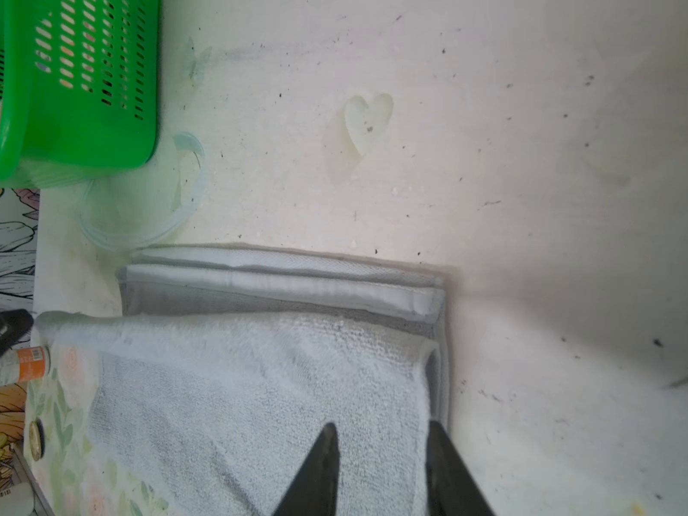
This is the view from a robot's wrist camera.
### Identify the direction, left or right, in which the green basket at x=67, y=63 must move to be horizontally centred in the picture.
right

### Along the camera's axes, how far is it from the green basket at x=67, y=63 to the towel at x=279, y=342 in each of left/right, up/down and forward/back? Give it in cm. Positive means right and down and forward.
(17.0, 18.3, -4.2)

